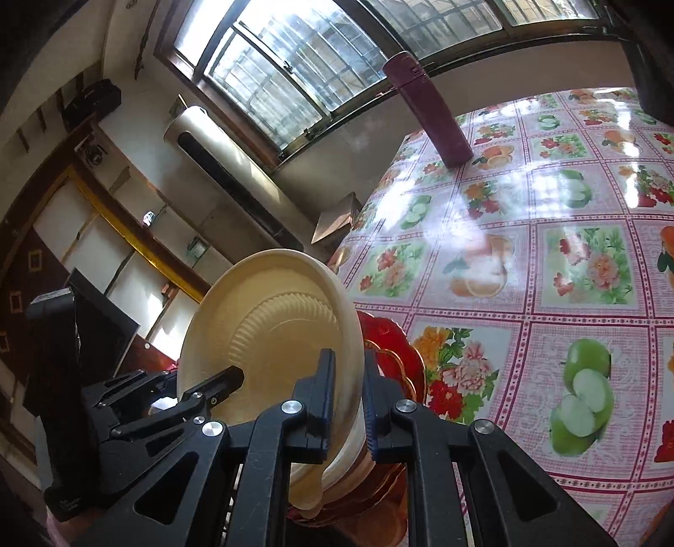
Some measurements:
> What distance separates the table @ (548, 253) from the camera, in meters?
0.193 meters.
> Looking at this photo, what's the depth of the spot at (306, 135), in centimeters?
155.5 centimeters.
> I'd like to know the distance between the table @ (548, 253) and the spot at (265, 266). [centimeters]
25.2 centimeters.
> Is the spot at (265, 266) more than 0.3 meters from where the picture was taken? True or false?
False.
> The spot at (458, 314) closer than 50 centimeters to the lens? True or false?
True.
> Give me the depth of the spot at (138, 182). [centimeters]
134.7 centimeters.
